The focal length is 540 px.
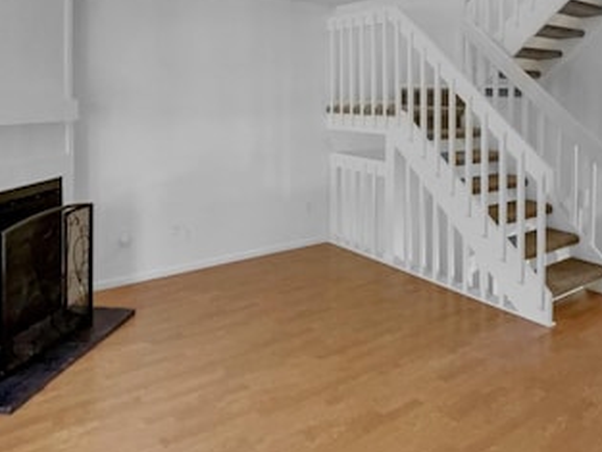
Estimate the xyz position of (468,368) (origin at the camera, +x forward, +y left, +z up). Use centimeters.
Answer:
(286, -87, -71)

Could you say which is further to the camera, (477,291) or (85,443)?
(477,291)

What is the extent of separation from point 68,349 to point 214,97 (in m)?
2.20

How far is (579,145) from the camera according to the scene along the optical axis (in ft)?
12.8

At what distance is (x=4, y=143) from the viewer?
9.98 ft

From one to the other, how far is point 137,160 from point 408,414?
271cm

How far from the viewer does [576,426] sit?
7.72 ft

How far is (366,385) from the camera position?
273cm

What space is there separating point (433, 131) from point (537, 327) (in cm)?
156

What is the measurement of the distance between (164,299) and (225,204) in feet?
3.45

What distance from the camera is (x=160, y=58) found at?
4101 millimetres

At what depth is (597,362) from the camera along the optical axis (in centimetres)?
287

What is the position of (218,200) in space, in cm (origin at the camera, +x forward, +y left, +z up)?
(461, 68, 24)

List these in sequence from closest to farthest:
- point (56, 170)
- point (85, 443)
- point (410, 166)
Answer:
1. point (85, 443)
2. point (56, 170)
3. point (410, 166)

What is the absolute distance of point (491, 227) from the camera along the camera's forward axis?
3569 millimetres

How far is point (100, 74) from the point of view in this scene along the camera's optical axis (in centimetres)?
386

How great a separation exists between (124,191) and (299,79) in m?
1.85

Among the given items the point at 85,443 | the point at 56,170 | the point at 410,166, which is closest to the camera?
the point at 85,443

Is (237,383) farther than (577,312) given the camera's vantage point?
No

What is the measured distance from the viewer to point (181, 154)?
4.35 metres

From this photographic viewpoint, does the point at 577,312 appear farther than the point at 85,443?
Yes

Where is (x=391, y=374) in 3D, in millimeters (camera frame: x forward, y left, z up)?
(2832, -465, -723)

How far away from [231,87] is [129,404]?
2714 millimetres
